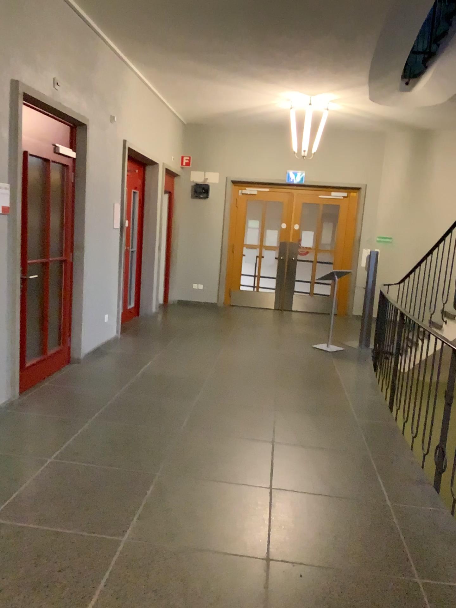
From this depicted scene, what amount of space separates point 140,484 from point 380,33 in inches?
166

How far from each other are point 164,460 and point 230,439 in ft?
1.92

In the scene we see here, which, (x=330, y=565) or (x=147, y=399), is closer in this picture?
(x=330, y=565)

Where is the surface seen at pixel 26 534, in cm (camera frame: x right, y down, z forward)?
(-94, 111, 239)

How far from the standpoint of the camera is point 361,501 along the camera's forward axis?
2.92m

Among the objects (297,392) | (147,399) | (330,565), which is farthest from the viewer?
(297,392)

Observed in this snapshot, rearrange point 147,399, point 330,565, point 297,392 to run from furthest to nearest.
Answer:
1. point 297,392
2. point 147,399
3. point 330,565

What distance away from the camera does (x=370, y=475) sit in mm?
3246

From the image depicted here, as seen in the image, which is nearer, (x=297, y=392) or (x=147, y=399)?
(x=147, y=399)

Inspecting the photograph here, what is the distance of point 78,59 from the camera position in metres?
4.78

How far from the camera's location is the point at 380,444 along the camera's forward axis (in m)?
3.75

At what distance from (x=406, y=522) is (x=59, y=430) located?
2313 mm

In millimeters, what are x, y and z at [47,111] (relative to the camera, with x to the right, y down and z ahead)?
(-1523, -1575, 4316)

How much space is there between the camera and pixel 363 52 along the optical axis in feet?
16.1

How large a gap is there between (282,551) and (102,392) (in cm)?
242

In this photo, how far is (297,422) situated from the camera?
403 cm

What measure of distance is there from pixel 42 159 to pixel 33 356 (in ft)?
5.50

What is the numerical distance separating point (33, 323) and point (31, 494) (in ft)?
6.29

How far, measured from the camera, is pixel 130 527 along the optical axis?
250cm

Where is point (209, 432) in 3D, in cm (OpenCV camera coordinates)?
(-13, 99, 372)

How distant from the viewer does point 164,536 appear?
246 centimetres

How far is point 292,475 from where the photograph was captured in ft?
10.4
